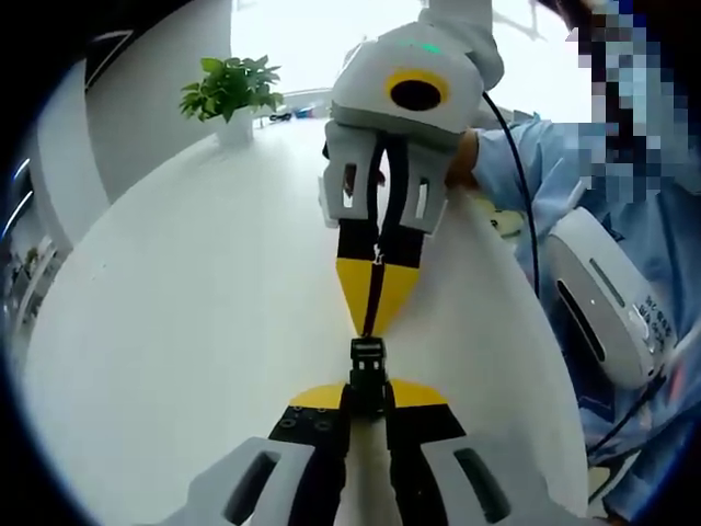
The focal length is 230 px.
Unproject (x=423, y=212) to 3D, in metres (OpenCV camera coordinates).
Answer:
(0.041, -0.041, 0.142)

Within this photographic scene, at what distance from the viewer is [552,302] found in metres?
0.18

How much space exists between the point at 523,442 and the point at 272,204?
1.215ft

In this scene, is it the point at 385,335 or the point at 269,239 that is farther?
the point at 269,239

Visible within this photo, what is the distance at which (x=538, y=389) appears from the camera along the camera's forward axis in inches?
4.74

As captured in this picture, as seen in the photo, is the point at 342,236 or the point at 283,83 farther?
the point at 283,83

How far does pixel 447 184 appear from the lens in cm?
33.2

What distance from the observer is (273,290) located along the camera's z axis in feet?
0.62

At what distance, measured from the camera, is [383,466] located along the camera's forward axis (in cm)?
9.9

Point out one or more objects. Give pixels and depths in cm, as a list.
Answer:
- potted plant (230, 94): 45.5 cm
- white desk (196, 329): 16.0 cm
- black buckle (368, 367): 13.6 cm

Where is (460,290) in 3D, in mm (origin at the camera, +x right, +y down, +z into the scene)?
(87, 13, 189)

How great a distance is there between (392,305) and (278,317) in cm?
8.9

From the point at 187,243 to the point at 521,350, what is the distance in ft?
1.25

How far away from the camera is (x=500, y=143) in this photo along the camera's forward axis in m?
0.24

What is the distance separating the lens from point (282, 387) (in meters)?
0.13

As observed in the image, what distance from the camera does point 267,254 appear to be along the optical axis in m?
0.22

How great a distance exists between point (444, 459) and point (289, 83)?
211.4 centimetres

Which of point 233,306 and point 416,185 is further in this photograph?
point 233,306
